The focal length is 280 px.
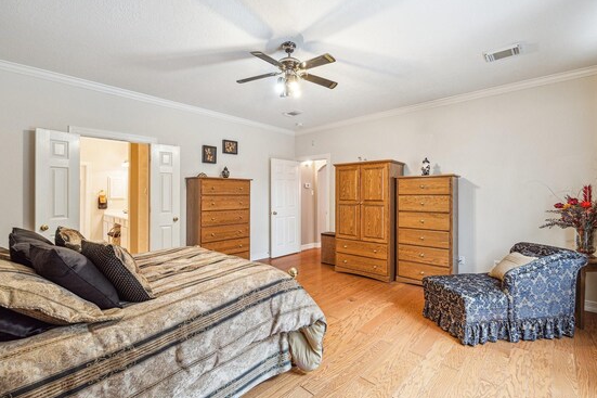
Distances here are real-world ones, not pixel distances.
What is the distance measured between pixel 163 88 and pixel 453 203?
4162mm

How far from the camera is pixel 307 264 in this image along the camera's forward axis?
5.35 metres

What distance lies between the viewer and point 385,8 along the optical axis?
6.83 feet

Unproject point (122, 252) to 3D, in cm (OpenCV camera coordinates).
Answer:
(-108, 32, 174)

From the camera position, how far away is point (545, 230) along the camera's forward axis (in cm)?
349

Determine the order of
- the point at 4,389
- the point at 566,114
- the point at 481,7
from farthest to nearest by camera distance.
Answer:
the point at 566,114 → the point at 481,7 → the point at 4,389

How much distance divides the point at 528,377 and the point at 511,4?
8.80 feet

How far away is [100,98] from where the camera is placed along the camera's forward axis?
3615 mm

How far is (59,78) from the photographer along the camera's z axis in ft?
10.7

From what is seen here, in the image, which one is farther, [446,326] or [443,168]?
[443,168]

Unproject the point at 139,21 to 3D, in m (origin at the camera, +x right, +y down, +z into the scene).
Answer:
(-1.28, -1.43, 2.24)

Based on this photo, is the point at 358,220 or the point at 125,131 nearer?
the point at 125,131

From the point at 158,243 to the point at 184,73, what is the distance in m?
2.35

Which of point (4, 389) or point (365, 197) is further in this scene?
point (365, 197)

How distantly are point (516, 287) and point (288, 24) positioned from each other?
2996mm

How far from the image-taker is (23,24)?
2.27 metres

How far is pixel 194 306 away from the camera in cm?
155

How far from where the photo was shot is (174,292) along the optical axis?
5.45ft

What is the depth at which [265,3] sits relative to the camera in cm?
204

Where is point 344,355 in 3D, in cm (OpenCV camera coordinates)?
(37, 127, 235)

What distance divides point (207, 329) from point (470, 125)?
13.8 feet

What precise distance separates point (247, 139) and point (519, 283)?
4.45 metres

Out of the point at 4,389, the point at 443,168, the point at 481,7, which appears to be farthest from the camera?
the point at 443,168
